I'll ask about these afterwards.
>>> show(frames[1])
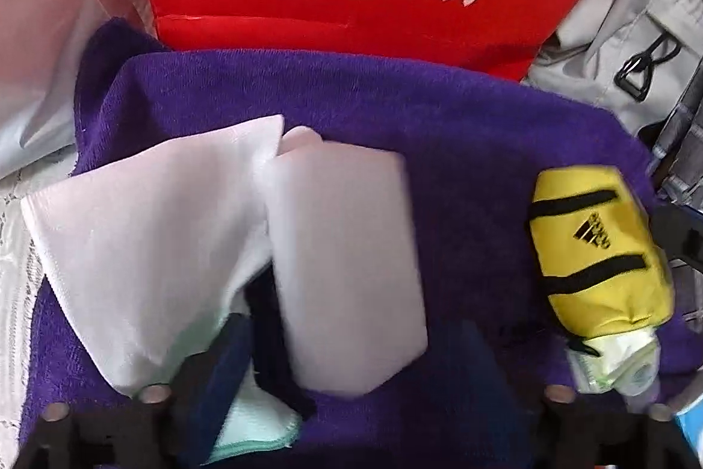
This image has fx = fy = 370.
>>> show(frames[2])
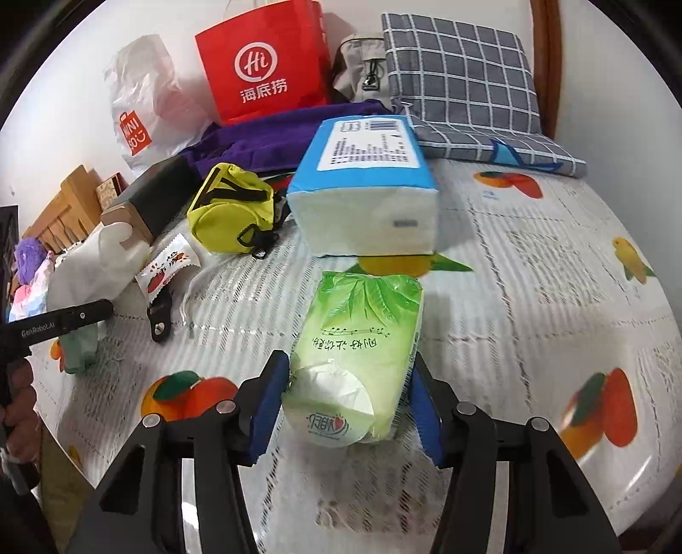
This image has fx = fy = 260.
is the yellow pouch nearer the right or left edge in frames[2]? Left.
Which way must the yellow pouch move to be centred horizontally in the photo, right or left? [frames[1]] Left.
